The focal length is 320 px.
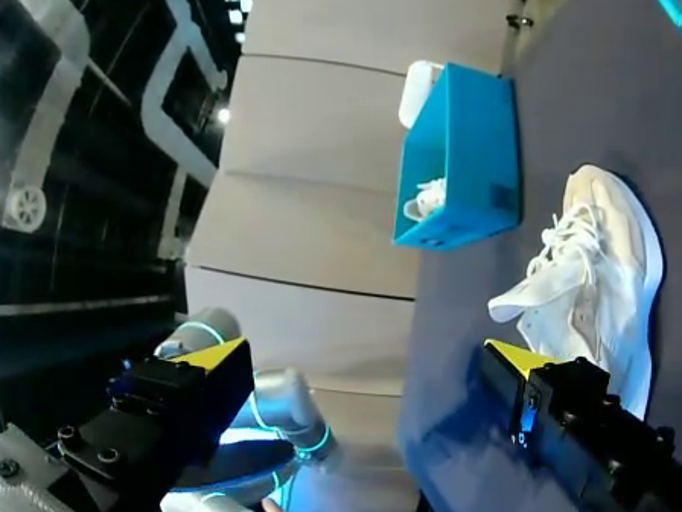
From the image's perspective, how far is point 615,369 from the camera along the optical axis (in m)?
0.17

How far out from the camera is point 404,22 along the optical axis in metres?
1.66

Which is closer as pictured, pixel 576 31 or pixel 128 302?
pixel 576 31

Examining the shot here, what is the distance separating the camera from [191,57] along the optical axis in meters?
4.30

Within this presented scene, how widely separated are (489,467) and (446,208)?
0.45 meters

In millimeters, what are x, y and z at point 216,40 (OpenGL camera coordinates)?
(-2316, 3738, -4454)

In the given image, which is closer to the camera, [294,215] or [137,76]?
[294,215]

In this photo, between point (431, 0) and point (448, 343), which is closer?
point (448, 343)

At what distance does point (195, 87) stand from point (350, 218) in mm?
4816

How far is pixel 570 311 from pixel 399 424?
94.0cm

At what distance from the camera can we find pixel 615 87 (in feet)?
0.77

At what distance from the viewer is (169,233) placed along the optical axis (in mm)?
5269

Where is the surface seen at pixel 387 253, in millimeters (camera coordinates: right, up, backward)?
(273, 12, -1880)

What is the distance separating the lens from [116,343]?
426.6 centimetres

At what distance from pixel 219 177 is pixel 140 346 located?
4.54m

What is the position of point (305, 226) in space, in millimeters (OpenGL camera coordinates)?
(-213, 174, -1891)

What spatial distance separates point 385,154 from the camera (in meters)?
1.97

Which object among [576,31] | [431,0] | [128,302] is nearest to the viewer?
[576,31]

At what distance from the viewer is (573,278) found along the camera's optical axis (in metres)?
0.21

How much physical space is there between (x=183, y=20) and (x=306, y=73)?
389.4 centimetres

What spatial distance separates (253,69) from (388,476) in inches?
119.22

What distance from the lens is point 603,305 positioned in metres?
0.19

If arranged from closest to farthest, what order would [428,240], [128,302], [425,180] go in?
[428,240] → [425,180] → [128,302]
